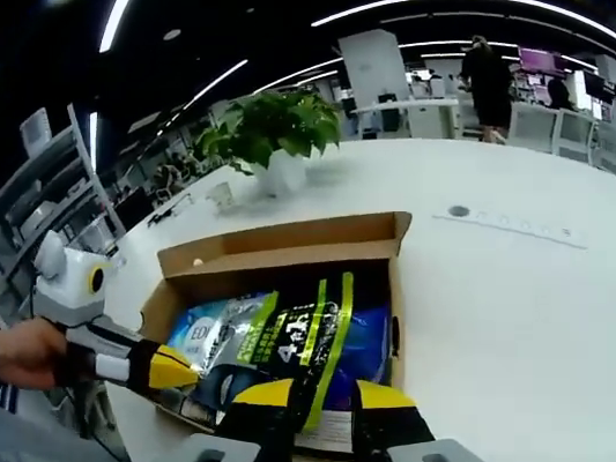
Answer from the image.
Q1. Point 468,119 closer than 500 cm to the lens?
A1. Yes.

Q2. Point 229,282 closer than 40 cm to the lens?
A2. Yes.

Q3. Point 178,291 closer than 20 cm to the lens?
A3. No.

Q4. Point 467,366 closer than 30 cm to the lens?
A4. Yes.

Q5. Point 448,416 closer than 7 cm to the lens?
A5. No.

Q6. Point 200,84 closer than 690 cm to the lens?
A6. Yes.

